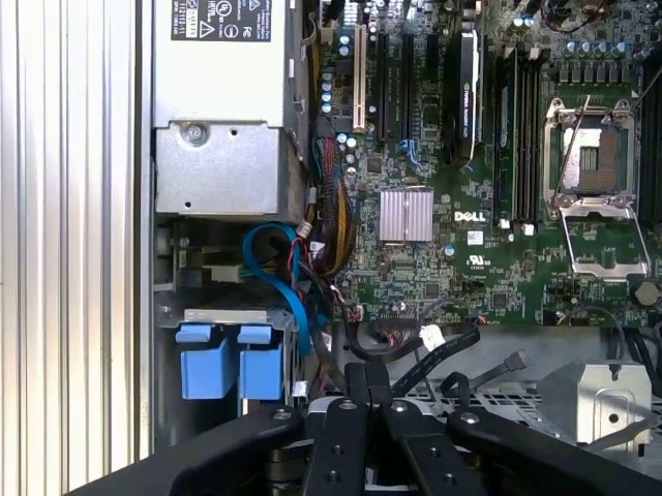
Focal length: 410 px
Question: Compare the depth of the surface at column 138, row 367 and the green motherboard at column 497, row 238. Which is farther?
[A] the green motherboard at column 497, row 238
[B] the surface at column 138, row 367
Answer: A

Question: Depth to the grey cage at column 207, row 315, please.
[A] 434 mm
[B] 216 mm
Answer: B

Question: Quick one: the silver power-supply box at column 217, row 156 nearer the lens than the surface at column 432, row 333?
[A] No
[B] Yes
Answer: B

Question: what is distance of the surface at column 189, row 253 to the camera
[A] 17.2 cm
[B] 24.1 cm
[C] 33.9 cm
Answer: B

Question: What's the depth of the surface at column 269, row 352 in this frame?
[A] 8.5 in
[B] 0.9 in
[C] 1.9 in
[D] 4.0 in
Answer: A

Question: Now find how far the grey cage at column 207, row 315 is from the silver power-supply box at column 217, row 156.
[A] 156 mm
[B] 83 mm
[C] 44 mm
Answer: B

